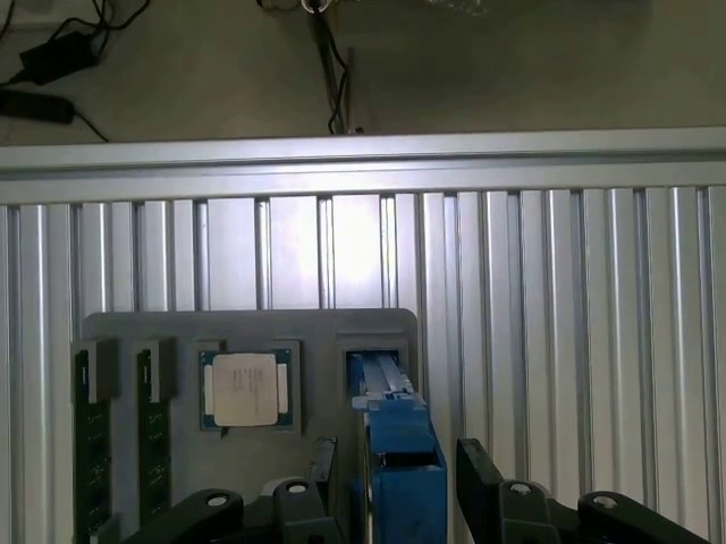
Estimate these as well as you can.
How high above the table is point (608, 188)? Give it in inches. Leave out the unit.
0.0
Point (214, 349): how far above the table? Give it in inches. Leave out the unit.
0.7
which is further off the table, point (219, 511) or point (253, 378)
point (219, 511)
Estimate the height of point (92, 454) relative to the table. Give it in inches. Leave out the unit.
0.9
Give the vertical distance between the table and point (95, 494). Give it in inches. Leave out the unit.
0.8
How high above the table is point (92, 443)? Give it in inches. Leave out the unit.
0.9
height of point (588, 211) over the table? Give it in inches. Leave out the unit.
0.0
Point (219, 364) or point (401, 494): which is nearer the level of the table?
point (219, 364)
